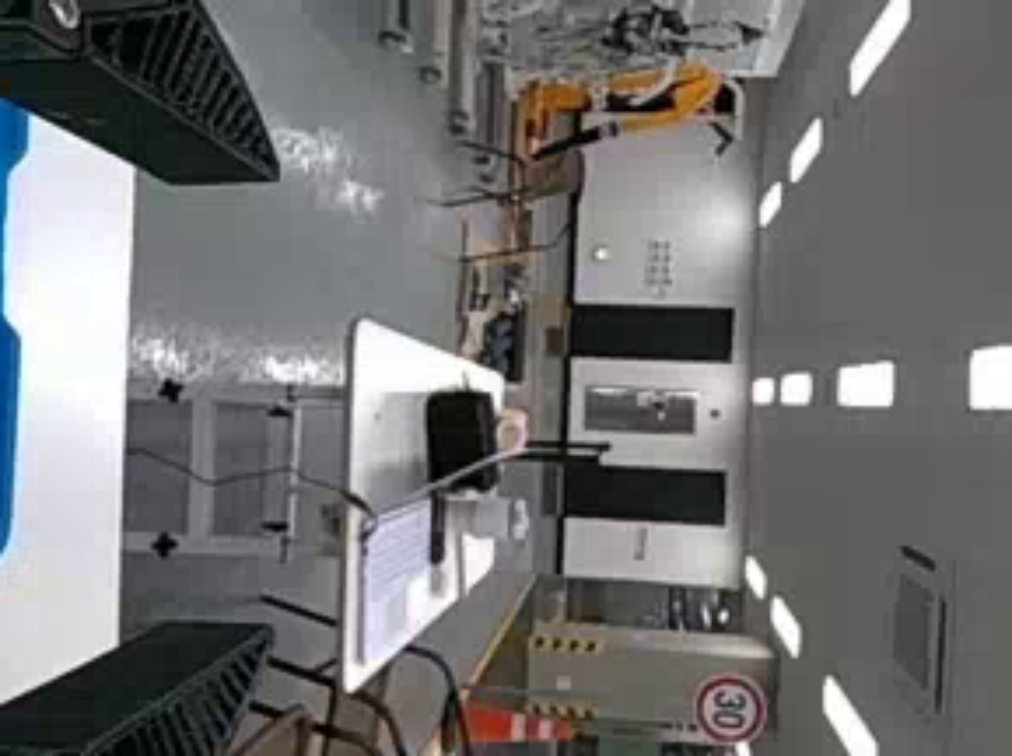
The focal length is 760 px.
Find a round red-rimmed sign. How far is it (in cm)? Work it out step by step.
Location: (730, 694)
Opposite edges: (698, 710), (765, 710)
Span in the image = 765 - 698 = 67 px
Actual span ≈ 42.4 cm
Depth = focal length * actual span / span in the image = 760 * 42.4 / 67 = 481.0 cm
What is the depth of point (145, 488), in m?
1.760
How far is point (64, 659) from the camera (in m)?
0.512
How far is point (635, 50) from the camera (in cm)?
376.6
